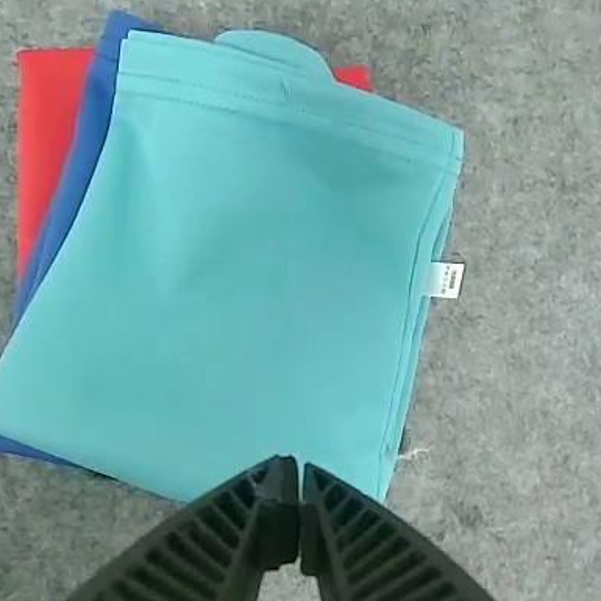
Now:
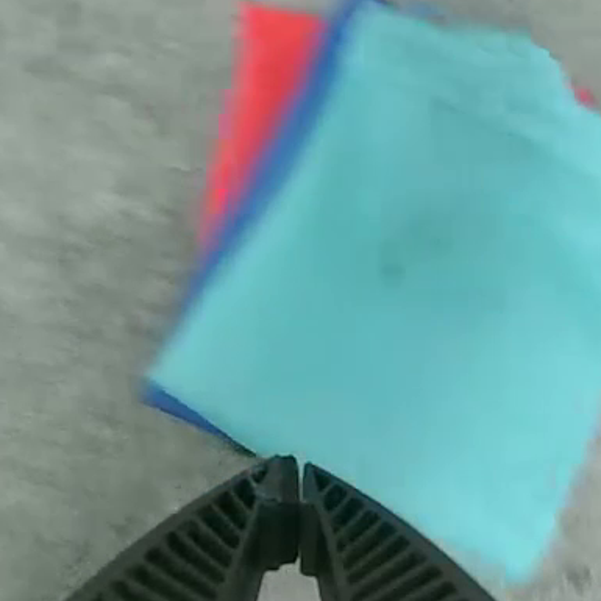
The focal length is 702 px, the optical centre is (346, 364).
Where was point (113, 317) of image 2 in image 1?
out of view
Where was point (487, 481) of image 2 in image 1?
[320, 444]
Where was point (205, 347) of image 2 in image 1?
[19, 379]
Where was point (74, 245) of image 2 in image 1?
out of view
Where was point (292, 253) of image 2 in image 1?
[90, 271]
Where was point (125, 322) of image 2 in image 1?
out of view
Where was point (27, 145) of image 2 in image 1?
out of view
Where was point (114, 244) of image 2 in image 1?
out of view
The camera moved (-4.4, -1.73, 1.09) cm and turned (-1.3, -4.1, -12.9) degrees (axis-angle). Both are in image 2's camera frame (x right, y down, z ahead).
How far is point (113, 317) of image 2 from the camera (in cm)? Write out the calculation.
In image 1: out of view, so can't triangulate
Depth by eye ≈ 28.3 cm
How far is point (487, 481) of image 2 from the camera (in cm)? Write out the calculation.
In image 1: (320, 444)
Lens distortion: small
Corrected for the turn = (320, 444) rotated by (1.3, 4.1, 12.9) degrees = (354, 426)
Shift in x = 354 - 487 = -133 px
Pixels from centre = 354 - 346 = 8 px
Depth = (focal length × move right - pixels from centre × move ahead) / shift = (702 × (-4.4) - 8 × 1.09) / (-133) = (-3088.8 - 8.72) / (-133) = -3097.52 / (-133) = 23.3 cm
